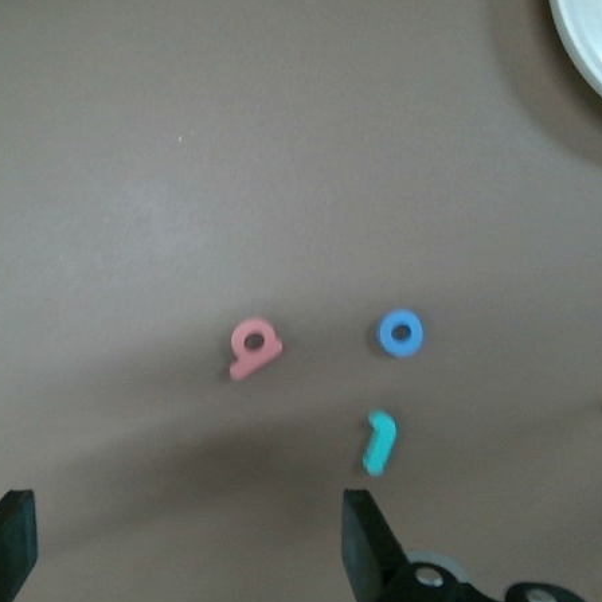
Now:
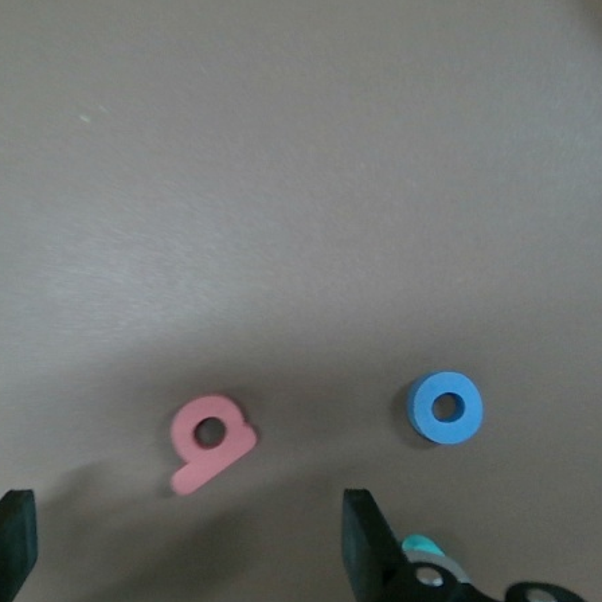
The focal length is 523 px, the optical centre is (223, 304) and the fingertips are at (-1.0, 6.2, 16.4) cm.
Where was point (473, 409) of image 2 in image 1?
[417, 335]
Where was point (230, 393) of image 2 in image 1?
[267, 317]
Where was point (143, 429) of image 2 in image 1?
[212, 338]
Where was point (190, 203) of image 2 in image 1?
[245, 197]
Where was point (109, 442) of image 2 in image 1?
[190, 346]
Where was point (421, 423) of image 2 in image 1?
[384, 344]
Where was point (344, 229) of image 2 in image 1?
[343, 218]
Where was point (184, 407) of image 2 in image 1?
[239, 325]
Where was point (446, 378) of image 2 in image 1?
[401, 314]
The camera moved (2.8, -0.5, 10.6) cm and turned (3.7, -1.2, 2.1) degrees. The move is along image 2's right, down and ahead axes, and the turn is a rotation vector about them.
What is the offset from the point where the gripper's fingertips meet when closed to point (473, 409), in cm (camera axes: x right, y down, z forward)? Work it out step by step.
In image 1: (417, 335)
Lens distortion: small
Corrected for the turn = (417, 335) rotated by (-3.7, 1.2, -2.1) degrees = (432, 362)
Shift in y = 362 - 409 = -47 px
Pixels from centre = 362 - 304 = 58 px
Depth = (focal length * move down - pixels from centre * move ahead) / shift = (523 * (-0.5) - 58 * 10.6) / (-47) = (-261.5 - 614.8) / (-47) = -876.3 / (-47) = 18.6 cm
Right of the camera = (x - centre x) * depth / focal length = (473 - 223) * 18.6 / 523 = 8.9 cm
Down from the camera = (y - centre y) * depth / focal length = (409 - 304) * 18.6 / 523 = 3.7 cm
From the fingertips = (right, down, depth) - fingertips = (8.9, 3.7, 18.6) - (-1.0, 6.2, 16.4) = (9.9, -2.5, 2.2) cm
Would the fingertips close on that exact spot? no
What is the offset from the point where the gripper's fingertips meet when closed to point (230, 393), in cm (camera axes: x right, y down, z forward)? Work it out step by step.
In image 1: (267, 317)
Lens distortion: small
Corrected for the turn = (267, 317) rotated by (-3.7, 1.2, -2.1) degrees = (279, 349)
Shift in x = 279 - 230 = 49 px
Pixels from centre = 279 - 223 = 56 px
Depth = (focal length * move right - pixels from centre * move ahead) / shift = (523 * 2.8 - 56 * 10.6) / 49 = (1464.4 - 593.6) / 49 = 870.8 / 49 = 17.8 cm
Right of the camera = (x - centre x) * depth / focal length = (230 - 223) * 17.8 / 523 = 0.2 cm
Down from the camera = (y - centre y) * depth / focal length = (393 - 304) * 17.8 / 523 = 3.0 cm
From the fingertips = (right, down, depth) - fingertips = (0.2, 3.0, 17.8) - (-1.0, 6.2, 16.4) = (1.2, -3.2, 1.4) cm
Would the fingertips close on that exact spot? no
